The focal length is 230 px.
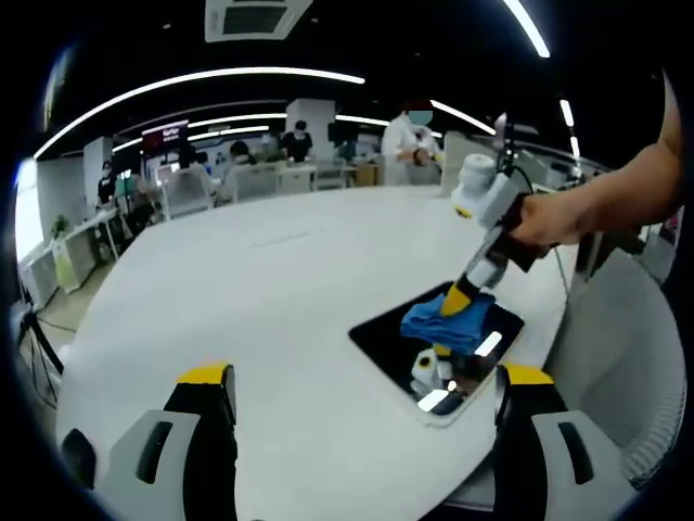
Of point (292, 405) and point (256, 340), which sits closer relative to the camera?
point (292, 405)

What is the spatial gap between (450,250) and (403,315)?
0.300 metres

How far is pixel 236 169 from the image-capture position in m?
1.697

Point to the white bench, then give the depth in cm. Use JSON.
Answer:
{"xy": [271, 315], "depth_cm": 31.1}

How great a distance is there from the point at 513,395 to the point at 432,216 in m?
0.832

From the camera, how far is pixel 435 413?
0.178m

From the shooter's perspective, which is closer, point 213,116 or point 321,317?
point 321,317

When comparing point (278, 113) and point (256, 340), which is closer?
point (256, 340)

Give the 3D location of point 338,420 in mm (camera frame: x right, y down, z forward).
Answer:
(-18, 145, 177)

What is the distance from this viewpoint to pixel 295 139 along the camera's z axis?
11.285 ft

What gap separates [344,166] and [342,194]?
2337 mm

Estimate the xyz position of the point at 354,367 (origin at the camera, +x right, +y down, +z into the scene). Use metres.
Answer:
(-0.004, 0.114, 0.238)

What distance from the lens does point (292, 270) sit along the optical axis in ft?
1.417

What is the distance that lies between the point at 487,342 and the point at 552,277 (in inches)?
14.05

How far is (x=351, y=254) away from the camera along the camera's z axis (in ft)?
1.640

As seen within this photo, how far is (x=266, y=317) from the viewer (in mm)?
306

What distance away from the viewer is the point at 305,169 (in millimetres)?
2805

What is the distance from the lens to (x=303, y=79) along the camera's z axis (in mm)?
3423
